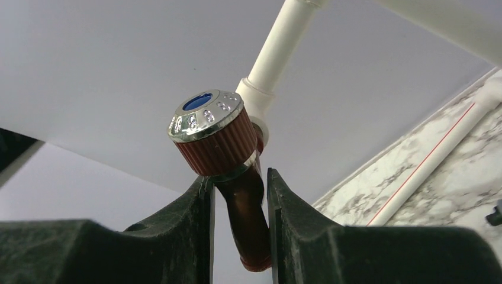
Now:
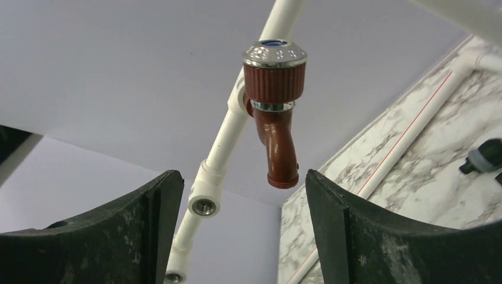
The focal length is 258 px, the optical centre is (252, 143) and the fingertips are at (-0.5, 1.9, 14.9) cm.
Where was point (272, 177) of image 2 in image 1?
[244, 261]
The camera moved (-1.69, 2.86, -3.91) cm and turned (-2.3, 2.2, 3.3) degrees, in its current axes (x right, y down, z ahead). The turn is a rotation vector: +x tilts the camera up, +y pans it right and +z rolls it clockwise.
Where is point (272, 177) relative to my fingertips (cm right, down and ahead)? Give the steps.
Same point in image 1: (244, 261)
Lens distortion: small
Corrected for the turn = (244, 261) rotated by (2.3, -2.2, -3.3) degrees = (241, 249)
Shift in y = 249 - 177 = 72 px
Pixels from centre = 249 - 143 = 106 px
Depth = (focal length · move down - pixels from centre · move ahead) / shift = (258 · 2.86 - 106 · (-3.91)) / 72 = (737.88 - (-414.46)) / 72 = 1152.34 / 72 = 16.0 cm
Right of the camera = (x - centre x) · depth / focal length = (272 - 252) · 16.0 / 258 = 1.2 cm
Down from the camera = (y - centre y) · depth / focal length = (177 - 143) · 16.0 / 258 = 2.1 cm
From the fingertips = (right, down, depth) - fingertips = (1.2, 2.1, 16.0) - (-0.5, 1.9, 14.9) = (1.7, 0.2, 1.1) cm
Would the fingertips close on that exact spot? maybe
